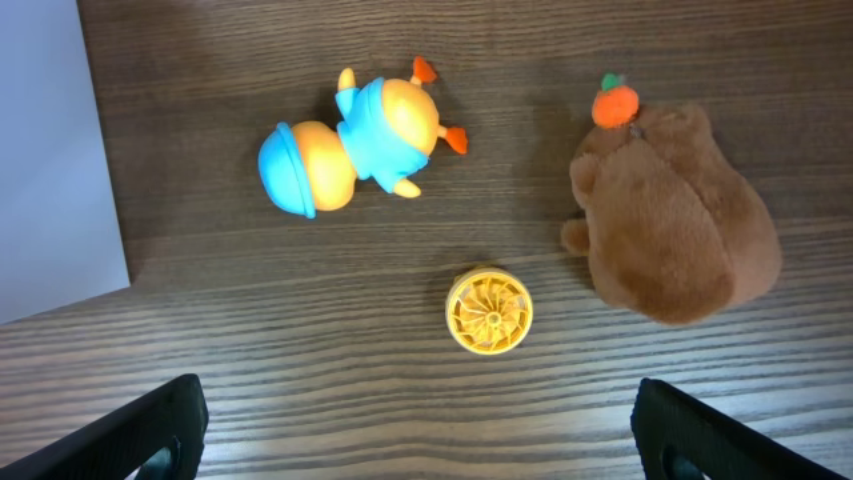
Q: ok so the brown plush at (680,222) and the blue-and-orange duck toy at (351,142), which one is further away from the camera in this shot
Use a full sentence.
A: From the camera's viewpoint, the farther of the brown plush at (680,222) and the blue-and-orange duck toy at (351,142) is the blue-and-orange duck toy.
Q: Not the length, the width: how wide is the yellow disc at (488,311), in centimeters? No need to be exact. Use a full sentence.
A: The real width of the yellow disc at (488,311) is roughly 5 cm.
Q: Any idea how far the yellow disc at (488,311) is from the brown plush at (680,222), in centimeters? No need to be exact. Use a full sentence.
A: The distance of the yellow disc at (488,311) from the brown plush at (680,222) is about 11 cm.
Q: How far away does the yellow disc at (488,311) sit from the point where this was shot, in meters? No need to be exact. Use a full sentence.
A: The yellow disc at (488,311) has a depth from the camera of 0.25 m.
